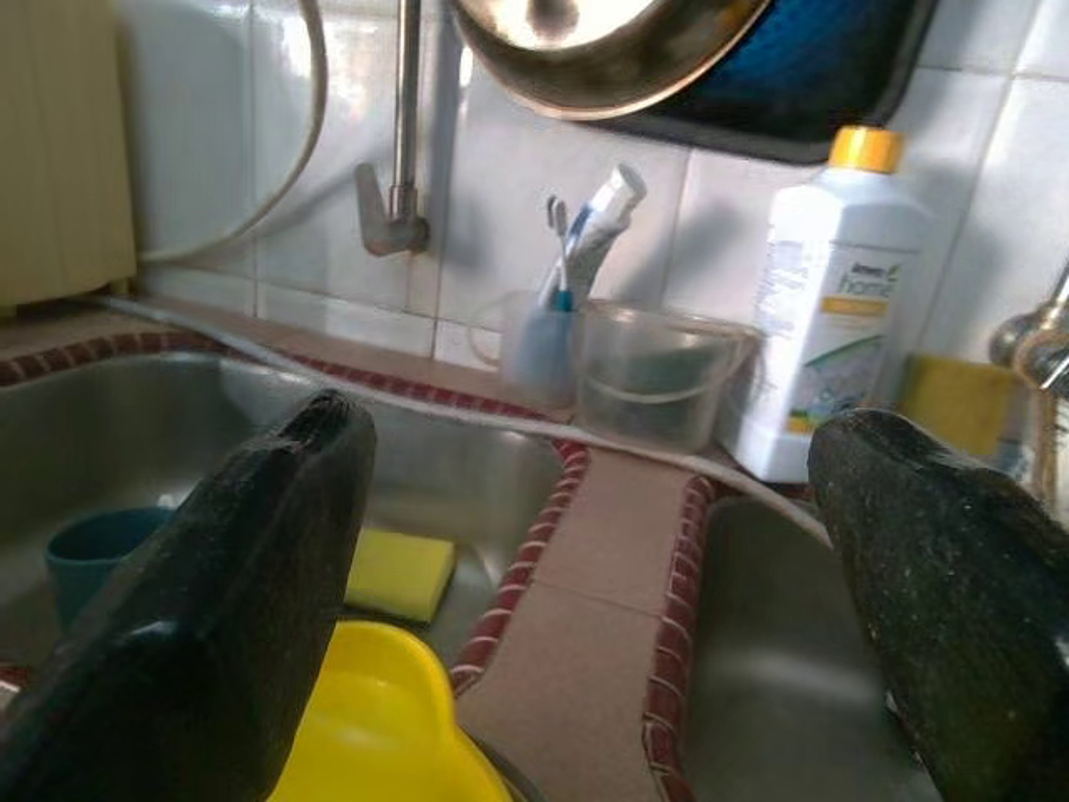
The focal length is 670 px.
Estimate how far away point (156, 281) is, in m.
0.670
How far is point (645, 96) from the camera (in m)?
0.447
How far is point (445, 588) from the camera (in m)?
0.537
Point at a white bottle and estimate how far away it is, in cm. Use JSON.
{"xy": [847, 233], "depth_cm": 39.5}
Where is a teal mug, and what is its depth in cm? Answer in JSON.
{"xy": [84, 555], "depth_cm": 42.7}
